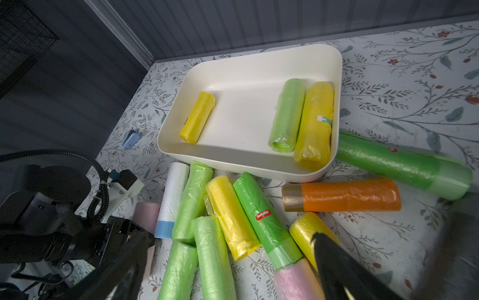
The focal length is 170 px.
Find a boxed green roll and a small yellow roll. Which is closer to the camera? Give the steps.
Boxed green roll: pixel (288, 114), depth: about 32.1 cm
Small yellow roll: pixel (198, 117), depth: about 42.1 cm
Compare the depths: 32.1 < 42.1
Answer: boxed green roll
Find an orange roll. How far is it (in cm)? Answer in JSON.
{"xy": [345, 196], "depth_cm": 23.9}
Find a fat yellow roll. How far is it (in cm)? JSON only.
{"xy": [314, 124], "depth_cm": 29.0}
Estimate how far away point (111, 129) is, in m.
0.684
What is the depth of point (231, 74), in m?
0.445
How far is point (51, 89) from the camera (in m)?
0.524
